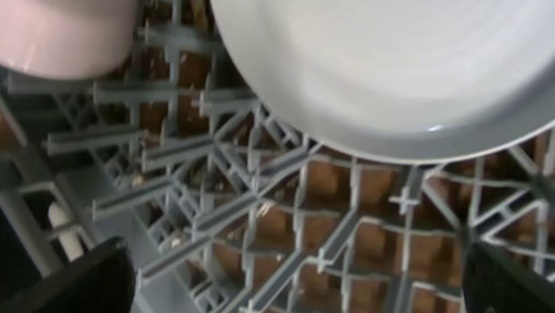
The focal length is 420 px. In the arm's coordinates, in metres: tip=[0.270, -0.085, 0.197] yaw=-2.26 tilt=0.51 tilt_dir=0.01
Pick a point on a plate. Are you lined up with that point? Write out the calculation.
Plate: pixel (456, 68)
Where the gripper would land: (394, 149)
Offset right in the image: about 0.037 m
Offset up in the image: about 0.051 m
Image right, in the arm's axes = (cos(yaw), sin(yaw)) = (cos(-2.26), sin(-2.26)) = (-0.636, -0.772)
Image up, in the arm's axes = (-sin(yaw), cos(yaw)) = (0.772, -0.636)
Move = offset right * image right + offset up * image up = 0.037 * (-0.636, -0.772) + 0.051 * (0.772, -0.636) = (0.016, -0.061) m
Goal = tip + move = (0.270, -0.085) + (0.016, -0.061) = (0.286, -0.146) m
Length of the move = sqrt(0.016^2 + (-0.061)^2) = 0.063 m
Lined up (within 0.02 m)? 0.063 >= 0.02, so no
